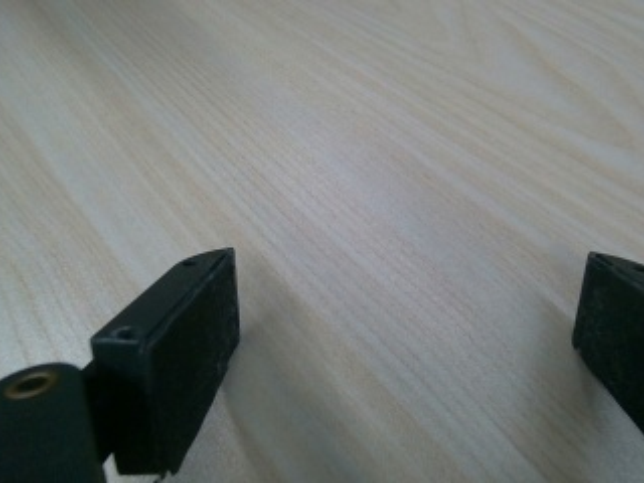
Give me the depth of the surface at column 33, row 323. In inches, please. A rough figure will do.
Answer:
About 4 inches
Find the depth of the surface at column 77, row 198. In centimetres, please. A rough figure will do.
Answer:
About 13 centimetres
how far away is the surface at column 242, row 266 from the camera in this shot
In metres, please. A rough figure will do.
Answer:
About 0.11 metres
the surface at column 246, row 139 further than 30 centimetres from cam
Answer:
No
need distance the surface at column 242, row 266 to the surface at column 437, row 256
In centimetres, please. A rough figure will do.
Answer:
About 5 centimetres
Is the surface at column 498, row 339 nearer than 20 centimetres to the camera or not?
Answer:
Yes
